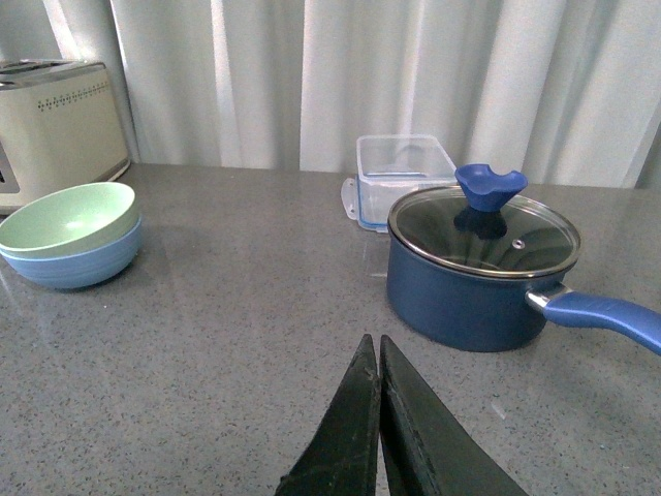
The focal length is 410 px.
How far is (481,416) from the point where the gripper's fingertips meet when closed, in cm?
25.3

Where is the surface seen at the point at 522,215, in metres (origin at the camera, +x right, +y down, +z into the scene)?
(0.180, -0.036, 0.387)

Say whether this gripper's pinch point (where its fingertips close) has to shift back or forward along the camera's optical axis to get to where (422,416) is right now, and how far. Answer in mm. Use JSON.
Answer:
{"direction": "back", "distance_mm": 29}

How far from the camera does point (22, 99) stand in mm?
516

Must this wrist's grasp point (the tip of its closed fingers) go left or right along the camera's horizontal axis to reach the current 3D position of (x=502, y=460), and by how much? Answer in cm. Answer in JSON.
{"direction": "right", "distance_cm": 10.9}

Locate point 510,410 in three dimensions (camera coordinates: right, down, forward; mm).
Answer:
(137, 120, 312)

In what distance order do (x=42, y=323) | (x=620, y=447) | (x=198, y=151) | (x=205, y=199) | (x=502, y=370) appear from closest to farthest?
1. (x=620, y=447)
2. (x=502, y=370)
3. (x=42, y=323)
4. (x=205, y=199)
5. (x=198, y=151)

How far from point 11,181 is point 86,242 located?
0.27m

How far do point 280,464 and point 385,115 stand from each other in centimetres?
58.8

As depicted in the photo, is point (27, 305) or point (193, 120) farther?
point (193, 120)

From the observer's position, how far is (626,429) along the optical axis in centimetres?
30.0

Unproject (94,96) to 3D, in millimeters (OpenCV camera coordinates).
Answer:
(-377, -250, 650)

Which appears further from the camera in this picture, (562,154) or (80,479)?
(562,154)

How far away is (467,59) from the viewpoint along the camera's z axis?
2.158 ft

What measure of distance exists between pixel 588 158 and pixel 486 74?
0.23 m

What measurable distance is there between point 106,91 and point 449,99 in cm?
57.2

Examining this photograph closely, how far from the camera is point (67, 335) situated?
379mm

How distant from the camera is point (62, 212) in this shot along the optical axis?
480 mm

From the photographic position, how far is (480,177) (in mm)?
370

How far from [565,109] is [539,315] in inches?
19.51

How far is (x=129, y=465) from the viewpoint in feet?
0.90

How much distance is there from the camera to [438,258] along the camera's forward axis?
0.33 metres

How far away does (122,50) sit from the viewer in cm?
67.5

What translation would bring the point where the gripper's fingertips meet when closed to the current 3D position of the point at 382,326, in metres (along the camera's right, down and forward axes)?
(0.041, 0.047, 0.293)

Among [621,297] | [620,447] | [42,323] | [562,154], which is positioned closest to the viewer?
[620,447]

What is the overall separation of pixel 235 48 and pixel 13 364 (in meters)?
0.53

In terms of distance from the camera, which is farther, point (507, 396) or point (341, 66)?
point (341, 66)
